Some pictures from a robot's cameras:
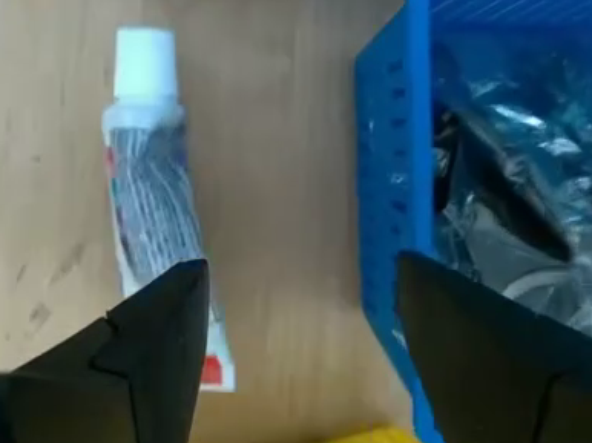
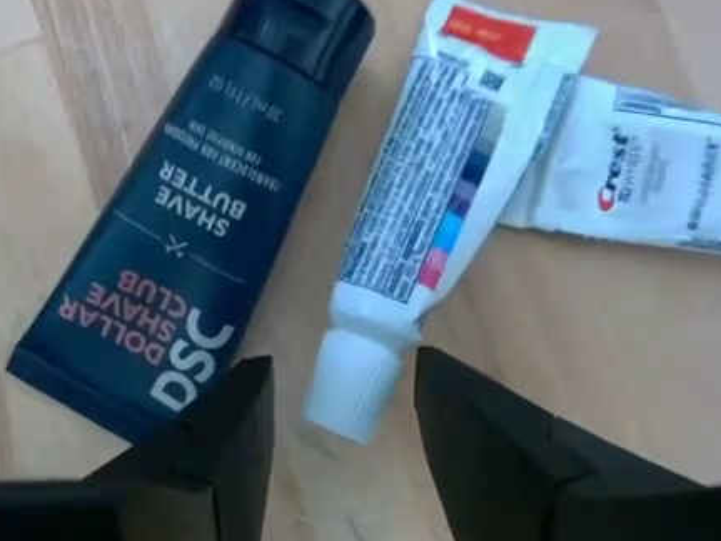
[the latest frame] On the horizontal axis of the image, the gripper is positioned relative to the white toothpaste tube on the left.
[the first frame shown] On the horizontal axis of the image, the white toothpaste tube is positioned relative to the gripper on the left.
